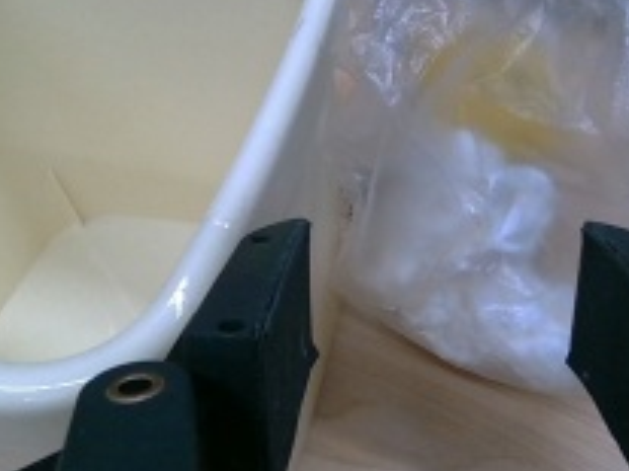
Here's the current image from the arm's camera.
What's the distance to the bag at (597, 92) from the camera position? Roughly 16.3 cm.
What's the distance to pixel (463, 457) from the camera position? Roughly 23.9 cm.
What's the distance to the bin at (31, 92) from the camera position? Roughly 27.3 cm.
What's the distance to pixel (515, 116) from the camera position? Roughly 17.9 cm.
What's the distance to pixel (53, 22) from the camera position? Roughly 24.8 cm.
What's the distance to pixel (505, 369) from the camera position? Roughly 21.5 cm.
